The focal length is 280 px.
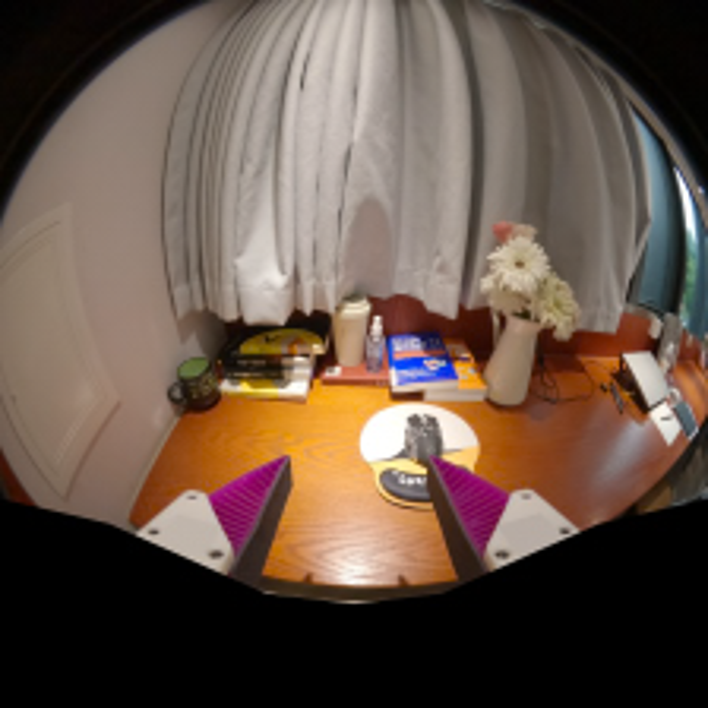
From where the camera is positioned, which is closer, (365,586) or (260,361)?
(365,586)

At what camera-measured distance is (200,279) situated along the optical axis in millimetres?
544

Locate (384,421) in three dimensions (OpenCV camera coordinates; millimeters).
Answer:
(60, 139, 548)

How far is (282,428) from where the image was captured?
0.536 metres

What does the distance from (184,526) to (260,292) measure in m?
0.452

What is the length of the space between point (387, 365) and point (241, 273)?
0.394 metres

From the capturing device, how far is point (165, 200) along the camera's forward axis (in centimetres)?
39.7

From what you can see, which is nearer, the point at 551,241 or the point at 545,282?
the point at 545,282

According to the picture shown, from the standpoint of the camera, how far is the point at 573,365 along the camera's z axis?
0.708 meters

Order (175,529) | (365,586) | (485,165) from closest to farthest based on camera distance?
(175,529) → (365,586) → (485,165)

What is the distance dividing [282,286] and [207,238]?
209mm

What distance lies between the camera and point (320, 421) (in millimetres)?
553

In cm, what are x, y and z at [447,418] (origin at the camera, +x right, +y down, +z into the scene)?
(19.4, 13.8, 54.8)

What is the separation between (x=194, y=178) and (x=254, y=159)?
165 mm

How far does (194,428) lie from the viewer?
51.9 cm

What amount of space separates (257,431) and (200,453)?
13.2cm

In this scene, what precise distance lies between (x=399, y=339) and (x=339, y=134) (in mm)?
523

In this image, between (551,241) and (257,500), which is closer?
(257,500)

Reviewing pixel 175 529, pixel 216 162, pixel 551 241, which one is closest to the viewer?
pixel 175 529

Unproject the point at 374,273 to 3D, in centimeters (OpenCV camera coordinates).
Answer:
(4.4, -17.7, 59.6)

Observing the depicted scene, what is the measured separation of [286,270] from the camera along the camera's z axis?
1.511ft

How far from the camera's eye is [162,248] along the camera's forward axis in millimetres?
446

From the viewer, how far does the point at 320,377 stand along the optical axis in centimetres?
64.7
